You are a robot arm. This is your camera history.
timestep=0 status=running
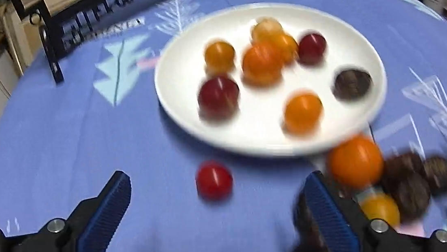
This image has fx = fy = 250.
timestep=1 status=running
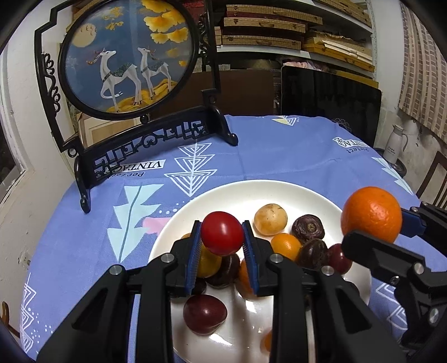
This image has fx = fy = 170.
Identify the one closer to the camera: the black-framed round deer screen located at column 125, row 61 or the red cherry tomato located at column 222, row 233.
The red cherry tomato
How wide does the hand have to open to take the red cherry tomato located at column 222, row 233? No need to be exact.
3 cm
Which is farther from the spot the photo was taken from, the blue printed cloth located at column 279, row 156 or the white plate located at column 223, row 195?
The blue printed cloth
